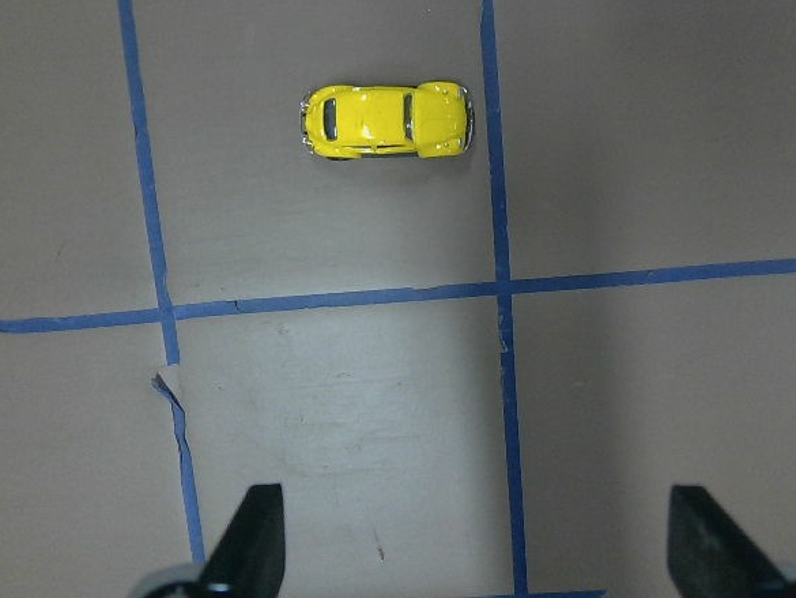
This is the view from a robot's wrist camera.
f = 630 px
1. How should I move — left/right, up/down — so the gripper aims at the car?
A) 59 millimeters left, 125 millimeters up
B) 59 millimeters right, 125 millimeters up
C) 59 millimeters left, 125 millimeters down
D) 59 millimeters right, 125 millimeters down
A
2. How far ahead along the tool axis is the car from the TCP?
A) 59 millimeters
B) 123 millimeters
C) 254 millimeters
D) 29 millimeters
C
